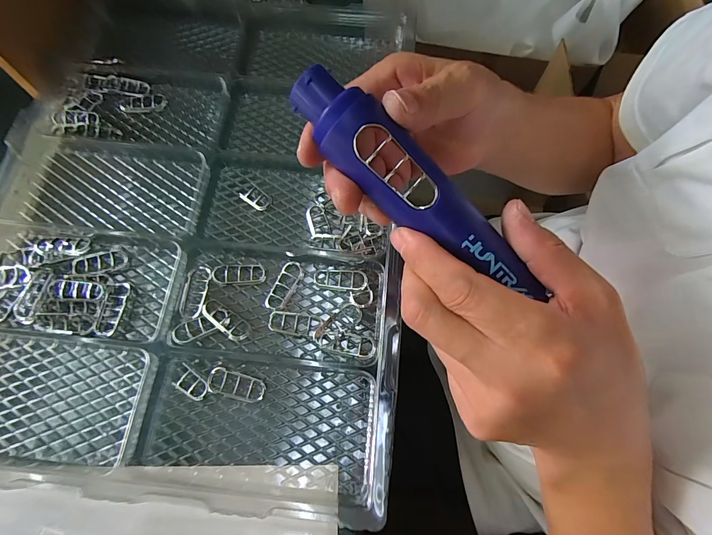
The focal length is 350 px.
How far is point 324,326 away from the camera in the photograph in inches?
13.37

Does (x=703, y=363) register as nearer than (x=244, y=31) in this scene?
Yes

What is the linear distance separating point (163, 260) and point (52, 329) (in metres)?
0.114

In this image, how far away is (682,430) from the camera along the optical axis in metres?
0.220

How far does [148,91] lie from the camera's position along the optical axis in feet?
1.395

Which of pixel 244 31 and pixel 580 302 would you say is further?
pixel 244 31

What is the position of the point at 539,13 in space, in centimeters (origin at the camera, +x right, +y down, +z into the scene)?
(47.2, -65.3, 90.1)

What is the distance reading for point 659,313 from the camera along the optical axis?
0.812ft

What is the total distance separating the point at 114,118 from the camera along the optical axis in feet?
1.379

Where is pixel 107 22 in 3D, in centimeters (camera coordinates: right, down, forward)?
(-32.6, -32.1, 45.9)

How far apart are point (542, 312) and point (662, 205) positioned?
183mm

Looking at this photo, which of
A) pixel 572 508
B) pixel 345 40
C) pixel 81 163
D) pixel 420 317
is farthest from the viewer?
pixel 345 40

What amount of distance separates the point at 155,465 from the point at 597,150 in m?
0.498

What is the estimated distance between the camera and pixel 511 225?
0.179m

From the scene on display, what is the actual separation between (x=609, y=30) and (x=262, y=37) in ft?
2.971

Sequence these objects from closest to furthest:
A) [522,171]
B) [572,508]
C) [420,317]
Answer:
[420,317], [572,508], [522,171]

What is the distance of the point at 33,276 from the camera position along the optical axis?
0.346 m

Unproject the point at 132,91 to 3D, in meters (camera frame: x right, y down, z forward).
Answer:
(-0.271, -0.213, 0.424)

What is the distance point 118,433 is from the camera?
308 millimetres

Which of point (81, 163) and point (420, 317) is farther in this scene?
point (81, 163)

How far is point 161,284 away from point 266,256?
0.356ft

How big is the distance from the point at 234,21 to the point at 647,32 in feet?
5.402

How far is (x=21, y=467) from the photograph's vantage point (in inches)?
11.61
